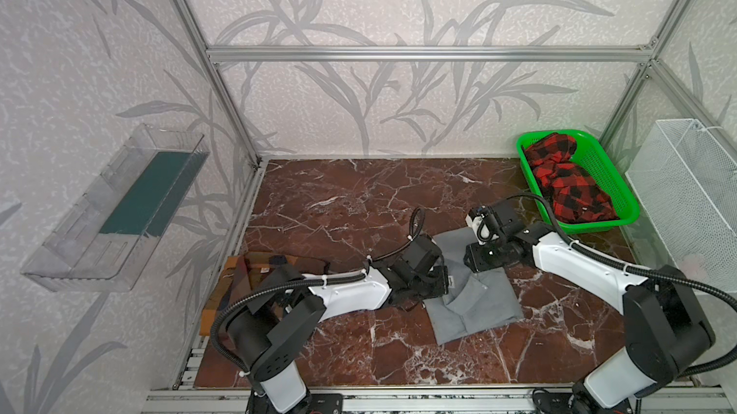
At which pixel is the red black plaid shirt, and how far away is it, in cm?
(572, 195), 106.2 cm
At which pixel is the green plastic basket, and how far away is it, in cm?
(591, 155), 117.7 cm
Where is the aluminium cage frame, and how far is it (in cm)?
(216, 55), 96.2 cm
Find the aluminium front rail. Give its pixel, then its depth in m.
(366, 413), 0.767 m
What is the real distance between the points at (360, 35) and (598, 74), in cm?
69.6
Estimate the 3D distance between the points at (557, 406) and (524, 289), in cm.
27.0
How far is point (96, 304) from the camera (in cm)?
66.0
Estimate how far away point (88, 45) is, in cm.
64.1
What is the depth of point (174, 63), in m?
0.872
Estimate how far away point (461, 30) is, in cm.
95.0
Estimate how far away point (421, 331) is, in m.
0.873
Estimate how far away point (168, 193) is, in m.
0.665
